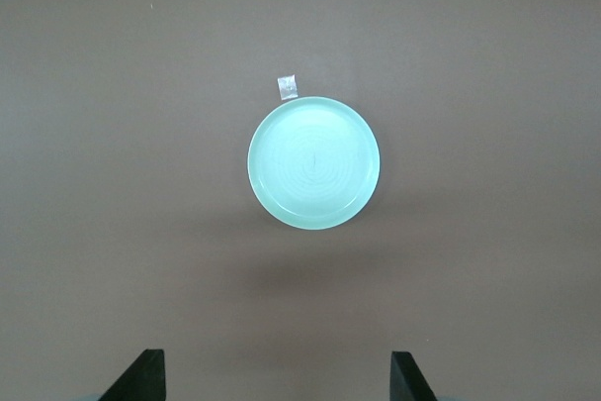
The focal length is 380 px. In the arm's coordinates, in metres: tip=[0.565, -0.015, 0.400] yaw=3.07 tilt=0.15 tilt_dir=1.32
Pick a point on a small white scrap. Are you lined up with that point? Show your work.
Small white scrap: at (288, 91)
Spot straight below the gripper: (303, 192)
Error right in the picture ≈ -0.018 m
Error up in the picture ≈ 0.141 m
Picture right, in the arm's axes = (cos(yaw), sin(yaw)) = (cos(3.07), sin(3.07)) = (-0.997, 0.072)
Picture up, in the arm's axes = (-sin(yaw), cos(yaw)) = (-0.072, -0.997)
Move = error right · picture right + error up · picture up = -0.018 · (-0.997, 0.072) + 0.141 · (-0.072, -0.997) = (0.008, -0.142) m
Goal = tip + move = (0.565, -0.015) + (0.008, -0.142) = (0.573, -0.157) m
Length of the move = √(0.008² + (-0.142)²) = 0.142 m
Lined up (within 0.02 m)? 0.142 ≥ 0.02, so no
